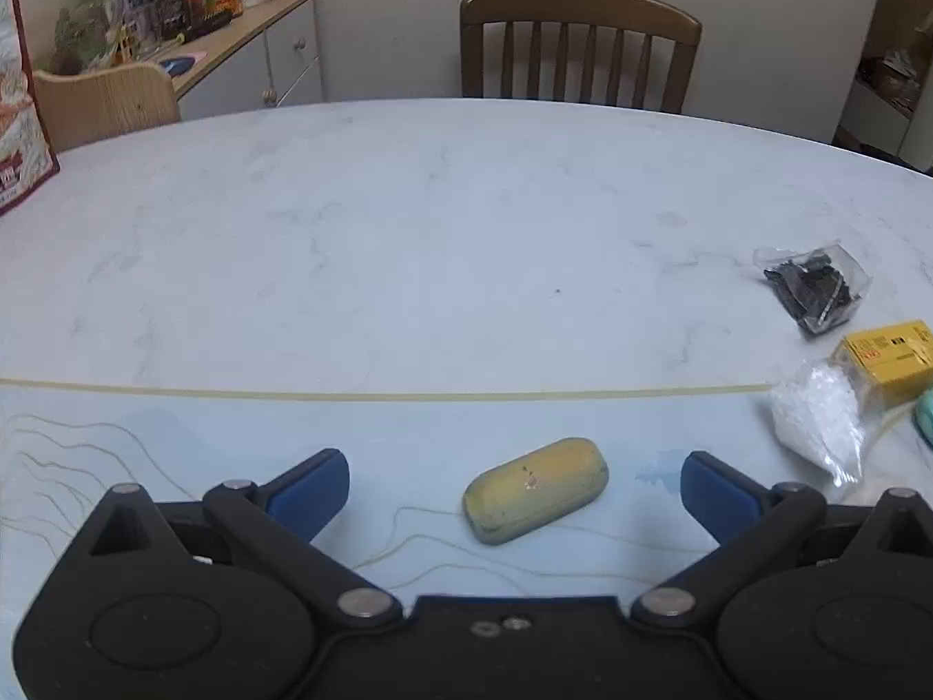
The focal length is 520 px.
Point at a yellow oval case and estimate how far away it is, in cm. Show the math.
Pixel: (535, 490)
Edges: (466, 520), (604, 458)
Size in pixels = √((604 - 466)² + (520 - 458)²) = 151 px
True size ≈ 5.2 cm
Depth = focal length · true size / size in pixels = 520 · 5.2 / 151 = 17.9 cm
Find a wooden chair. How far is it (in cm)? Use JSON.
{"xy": [580, 5], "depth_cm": 79.1}
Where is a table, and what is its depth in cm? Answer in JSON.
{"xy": [426, 237], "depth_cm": 27.7}
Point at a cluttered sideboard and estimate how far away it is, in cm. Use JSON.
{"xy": [253, 43], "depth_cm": 56.4}
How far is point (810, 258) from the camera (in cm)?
25.2
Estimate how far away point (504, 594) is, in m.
0.155
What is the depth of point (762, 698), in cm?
4.1
